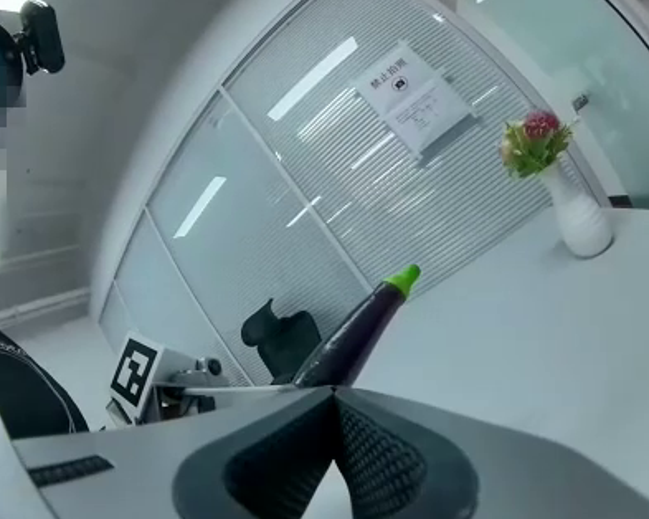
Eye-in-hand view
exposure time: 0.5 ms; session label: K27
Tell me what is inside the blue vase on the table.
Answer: The vase is actually white, and it holds reddish flowers with green leaves.
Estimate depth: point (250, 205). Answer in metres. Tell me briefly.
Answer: 1.43 m.
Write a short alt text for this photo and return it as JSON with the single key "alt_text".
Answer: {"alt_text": "Tilted wide-angle view from a gripper facing an eggplant on a white table, with a vase of flowers and a glass partition behind"}
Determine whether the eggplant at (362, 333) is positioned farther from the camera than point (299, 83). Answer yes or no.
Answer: no
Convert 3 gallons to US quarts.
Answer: 3 US gallons is equal to 12 US quarts.
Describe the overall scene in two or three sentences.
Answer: A gripper with dark textured fingers points across a white table in what looks like an office, with an eggplant just beyond its tips. A white vase of flowers stands to the right, and a white box with a black-and-white square marker sits to the left. Behind the table is a glass partition with a paper sign on it, and the whole view is tilted.
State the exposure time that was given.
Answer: 0.5 ms
